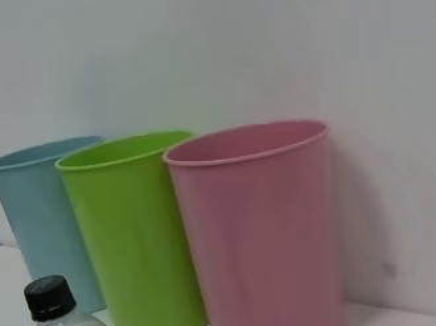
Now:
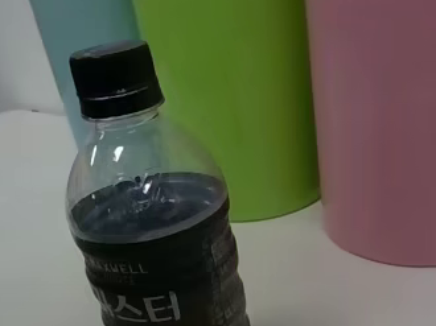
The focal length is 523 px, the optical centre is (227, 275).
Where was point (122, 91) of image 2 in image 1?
[53, 307]
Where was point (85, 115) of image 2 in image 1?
[34, 319]
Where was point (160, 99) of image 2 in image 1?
[74, 305]
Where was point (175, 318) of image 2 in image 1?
out of view
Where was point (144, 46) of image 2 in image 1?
[64, 281]
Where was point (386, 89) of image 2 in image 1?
[228, 262]
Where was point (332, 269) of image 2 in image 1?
out of view
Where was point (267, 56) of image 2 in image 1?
[161, 232]
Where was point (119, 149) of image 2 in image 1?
out of view
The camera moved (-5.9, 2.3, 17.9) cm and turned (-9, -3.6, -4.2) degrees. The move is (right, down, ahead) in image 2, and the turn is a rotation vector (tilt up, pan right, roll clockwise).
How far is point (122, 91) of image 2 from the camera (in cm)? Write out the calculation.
In image 1: (53, 307)
Lens distortion: small
Corrected for the turn = (53, 307) rotated by (9, 3.6, 4.2) degrees = (89, 213)
Disparity in y = 213 - 91 = 122 px
Pixels from centre = 213 - 275 = -62 px
Depth = (focal length · move down - pixels from centre · move ahead) / disparity = (523 · 2.3 - (-62) · 17.9) / 122 = (1202.9 - (-1109.8)) / 122 = 2312.7 / 122 = 19.0 cm
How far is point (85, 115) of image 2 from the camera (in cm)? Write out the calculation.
In image 1: (34, 319)
Lens distortion: small
Corrected for the turn = (34, 319) rotated by (9, 3.6, 4.2) degrees = (71, 224)
Disparity in y = 224 - 115 = 109 px
Pixels from centre = 224 - 275 = -51 px
Depth = (focal length · move down - pixels from centre · move ahead) / disparity = (523 · 2.3 - (-51) · 17.9) / 109 = (1202.9 - (-912.9)) / 109 = 2115.8 / 109 = 19.4 cm
